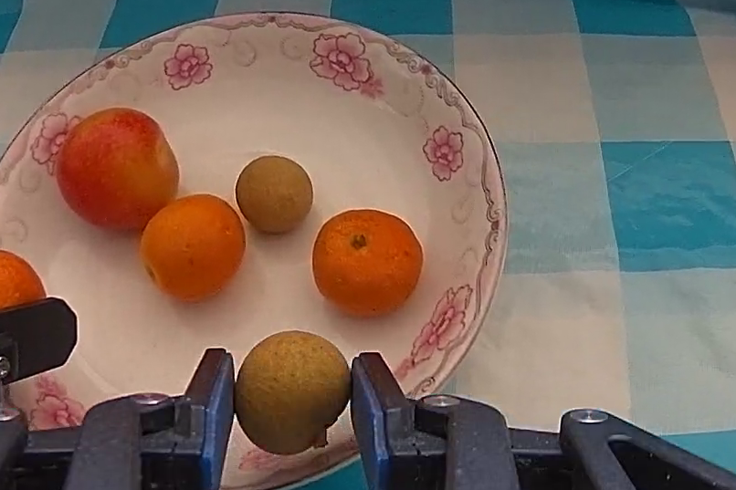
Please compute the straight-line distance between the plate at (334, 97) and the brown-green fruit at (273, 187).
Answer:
5.3 centimetres
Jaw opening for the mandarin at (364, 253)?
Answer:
3.3 centimetres
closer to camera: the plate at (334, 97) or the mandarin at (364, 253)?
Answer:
The mandarin
